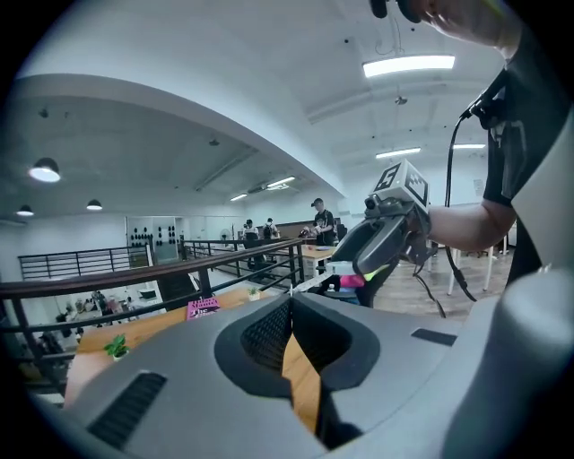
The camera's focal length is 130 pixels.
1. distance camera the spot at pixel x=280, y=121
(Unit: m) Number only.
1.64
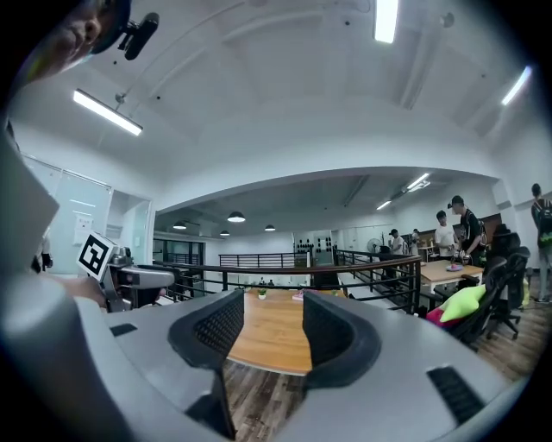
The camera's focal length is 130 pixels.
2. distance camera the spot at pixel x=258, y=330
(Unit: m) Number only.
0.63
